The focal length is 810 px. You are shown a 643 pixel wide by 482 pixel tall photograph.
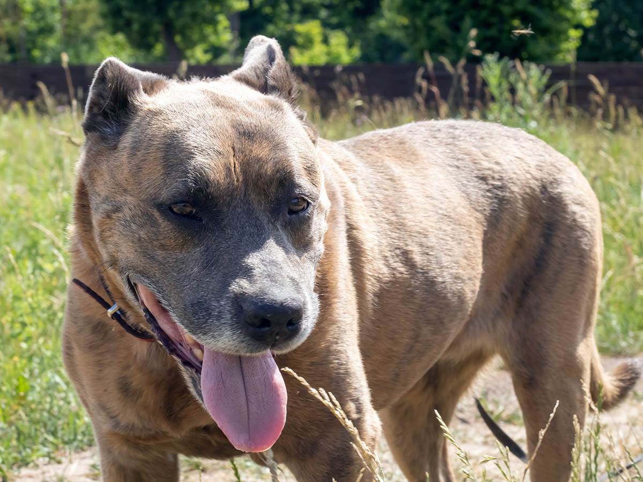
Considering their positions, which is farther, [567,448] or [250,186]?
[567,448]

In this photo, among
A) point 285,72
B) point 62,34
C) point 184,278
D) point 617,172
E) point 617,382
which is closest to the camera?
point 184,278

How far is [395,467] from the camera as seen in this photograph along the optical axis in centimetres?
464

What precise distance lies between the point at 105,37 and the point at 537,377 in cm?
4209

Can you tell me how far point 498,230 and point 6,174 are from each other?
6366mm

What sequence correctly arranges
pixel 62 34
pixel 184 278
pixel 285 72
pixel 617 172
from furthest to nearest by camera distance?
1. pixel 62 34
2. pixel 617 172
3. pixel 285 72
4. pixel 184 278

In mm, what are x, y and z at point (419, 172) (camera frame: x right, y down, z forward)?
(469, -327, 3869)

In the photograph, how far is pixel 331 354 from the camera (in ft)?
9.71

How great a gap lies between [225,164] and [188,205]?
7.3 inches

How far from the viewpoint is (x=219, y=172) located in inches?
105

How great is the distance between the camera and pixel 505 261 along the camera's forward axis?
12.9 ft

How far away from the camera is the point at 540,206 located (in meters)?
3.97

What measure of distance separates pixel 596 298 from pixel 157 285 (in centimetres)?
241

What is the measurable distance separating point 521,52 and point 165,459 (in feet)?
74.5

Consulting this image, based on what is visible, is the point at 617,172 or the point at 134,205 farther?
the point at 617,172

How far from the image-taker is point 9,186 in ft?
25.7

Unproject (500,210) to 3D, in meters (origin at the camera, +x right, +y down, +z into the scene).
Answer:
(0.86, -0.15, 3.91)

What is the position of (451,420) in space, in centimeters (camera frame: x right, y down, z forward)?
(76, 104, 469)

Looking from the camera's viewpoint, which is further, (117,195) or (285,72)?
(285,72)

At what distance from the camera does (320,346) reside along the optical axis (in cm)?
294

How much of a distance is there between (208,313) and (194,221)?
32 centimetres

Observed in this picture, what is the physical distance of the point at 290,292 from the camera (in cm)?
253

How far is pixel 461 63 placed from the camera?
276 inches
